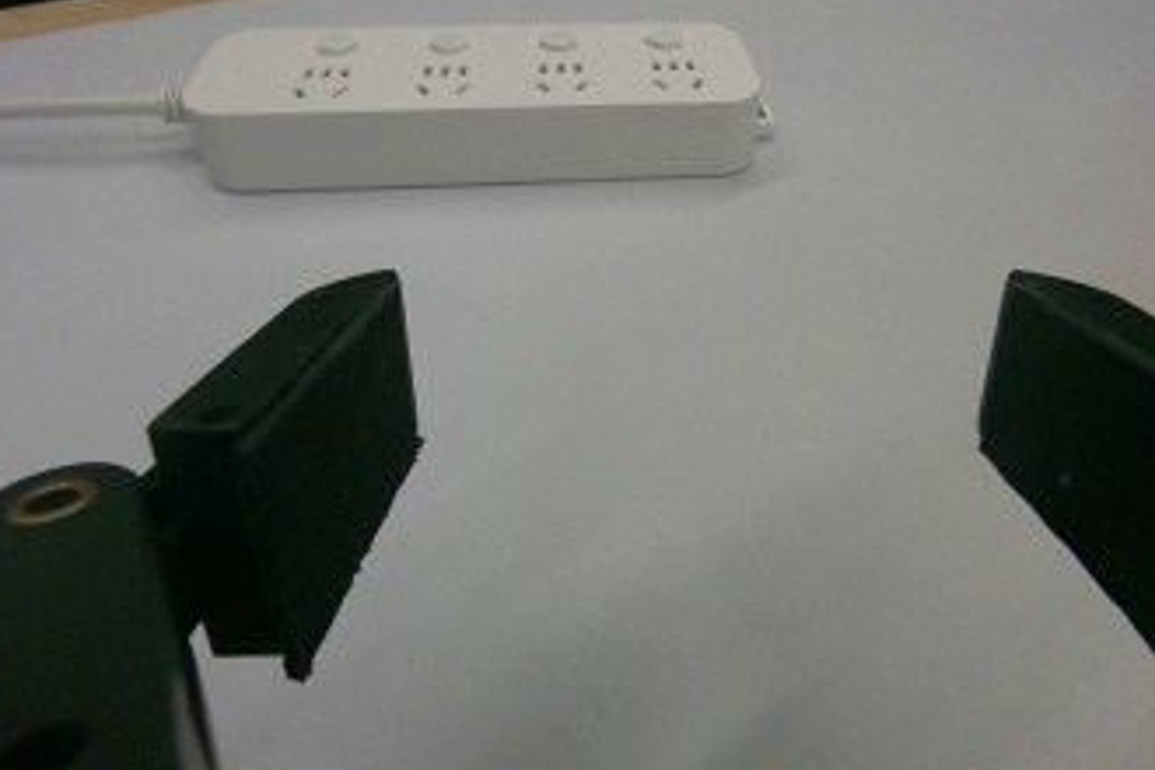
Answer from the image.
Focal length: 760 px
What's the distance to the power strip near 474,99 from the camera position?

26.4 centimeters

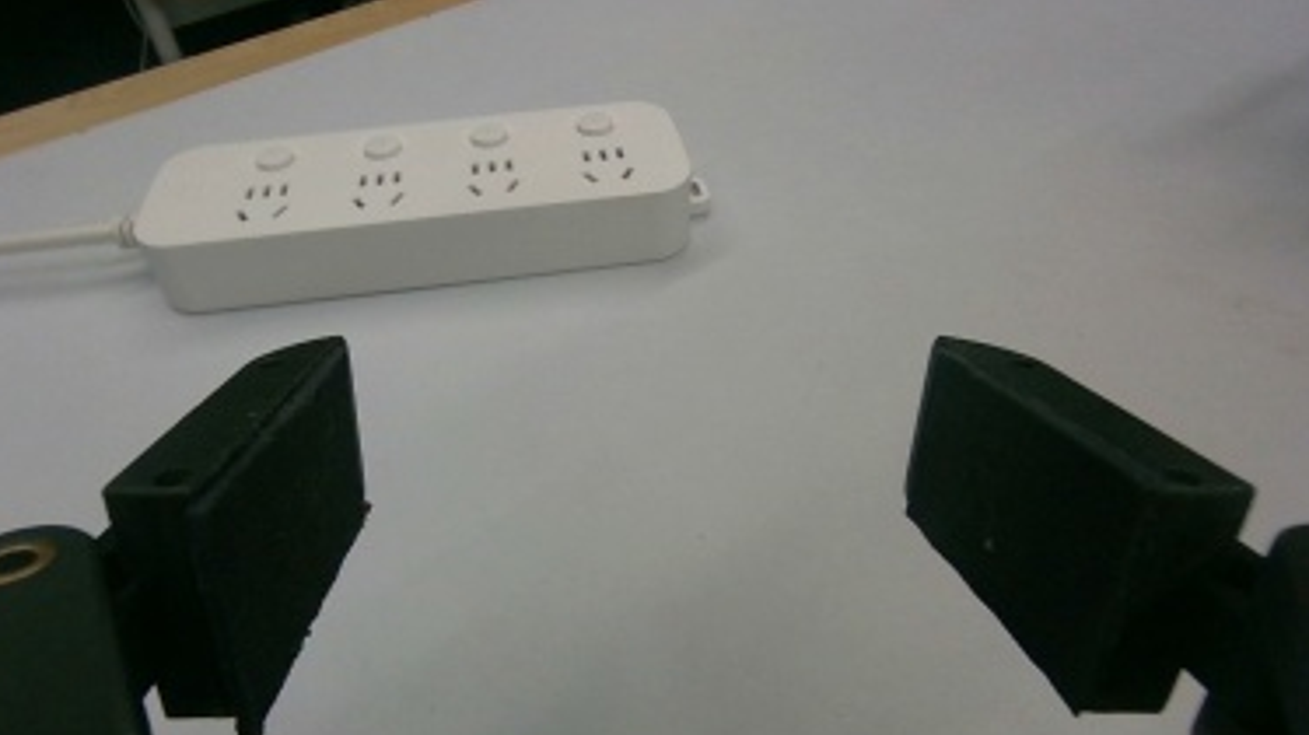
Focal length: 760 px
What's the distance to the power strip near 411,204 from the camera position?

27.3 centimeters

